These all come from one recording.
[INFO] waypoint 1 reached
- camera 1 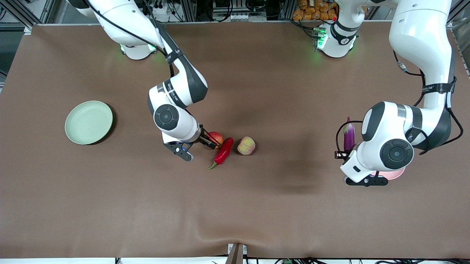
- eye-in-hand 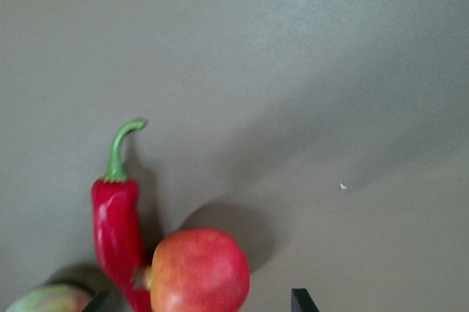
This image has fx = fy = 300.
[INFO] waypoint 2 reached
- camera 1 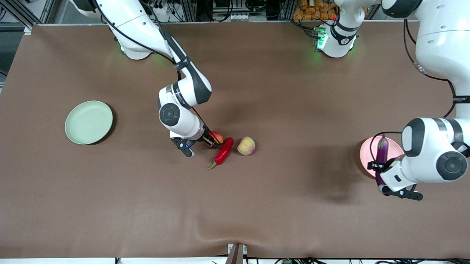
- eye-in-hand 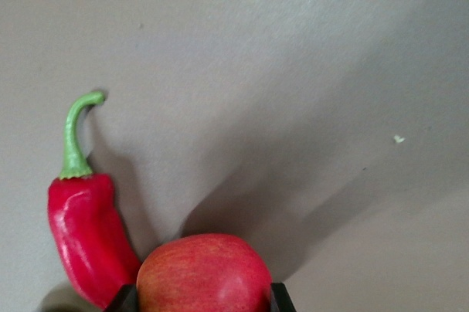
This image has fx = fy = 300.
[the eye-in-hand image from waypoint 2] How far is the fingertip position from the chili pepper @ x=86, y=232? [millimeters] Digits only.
73

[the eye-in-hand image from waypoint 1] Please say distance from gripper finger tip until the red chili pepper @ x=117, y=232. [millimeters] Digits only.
93

